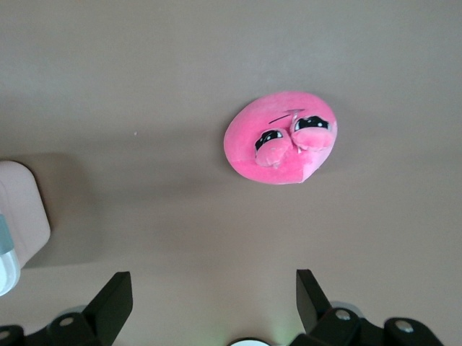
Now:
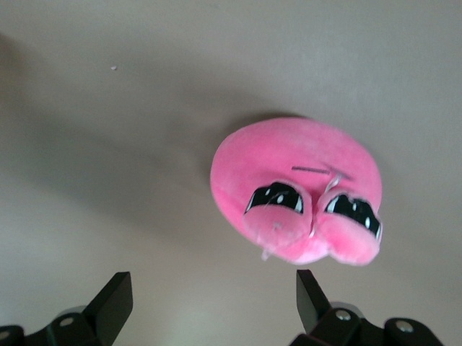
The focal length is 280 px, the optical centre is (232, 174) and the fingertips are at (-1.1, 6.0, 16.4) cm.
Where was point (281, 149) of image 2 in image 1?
[258, 117]
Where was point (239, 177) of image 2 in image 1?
[243, 146]
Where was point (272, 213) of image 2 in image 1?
[268, 145]
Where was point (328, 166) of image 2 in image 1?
[287, 111]
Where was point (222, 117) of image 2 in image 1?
[216, 125]
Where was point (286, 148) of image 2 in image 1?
[260, 115]
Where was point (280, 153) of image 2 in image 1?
[258, 120]
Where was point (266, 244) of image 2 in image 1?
[273, 161]
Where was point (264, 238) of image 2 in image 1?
[270, 159]
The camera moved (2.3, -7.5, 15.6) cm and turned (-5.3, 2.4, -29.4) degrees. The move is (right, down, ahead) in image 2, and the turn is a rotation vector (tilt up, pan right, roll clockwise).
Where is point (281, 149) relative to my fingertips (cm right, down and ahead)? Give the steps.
Same point in image 1: (258, 117)
Lens distortion: small
Without the rotation = (258, 117) rotated by (5.3, -2.4, 29.4) degrees = (279, 109)
Parallax in y = 109 - 149 = -40 px
Pixels from centre = 109 - 174 = -65 px
Depth = (focal length * move down - pixels from centre * move ahead) / parallax = (280 * (-7.5) - (-65) * 15.6) / (-40) = (-2100 - (-1014)) / (-40) = -1086 / (-40) = 27.1 cm
Right of the camera = (x - centre x) * depth / focal length = (281 - 232) * 27.1 / 280 = 4.7 cm
Down from the camera = (y - centre y) * depth / focal length = (149 - 174) * 27.1 / 280 = -2.4 cm
From the fingertips = (right, down, depth) - fingertips = (4.7, -2.4, 27.1) - (-1.1, 6.0, 16.4) = (5.8, -8.4, 10.7) cm
Between the fingers? no
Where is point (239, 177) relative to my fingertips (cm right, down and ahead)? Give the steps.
Same point in image 1: (243, 146)
Lens distortion: small
Without the rotation = (243, 146) rotated by (5.3, -2.4, 29.4) degrees = (251, 127)
Parallax in y = 127 - 177 = -50 px
Pixels from centre = 127 - 174 = -47 px
Depth = (focal length * move down - pixels from centre * move ahead) / parallax = (280 * (-7.5) - (-47) * 15.6) / (-50) = (-2100 - (-733.2)) / (-50) = -1366.8 / (-50) = 27.3 cm
Right of the camera = (x - centre x) * depth / focal length = (239 - 232) * 27.3 / 280 = 0.7 cm
Down from the camera = (y - centre y) * depth / focal length = (177 - 174) * 27.3 / 280 = 0.3 cm
From the fingertips = (right, down, depth) - fingertips = (0.7, 0.3, 27.3) - (-1.1, 6.0, 16.4) = (1.8, -5.7, 10.9) cm
Between the fingers? no
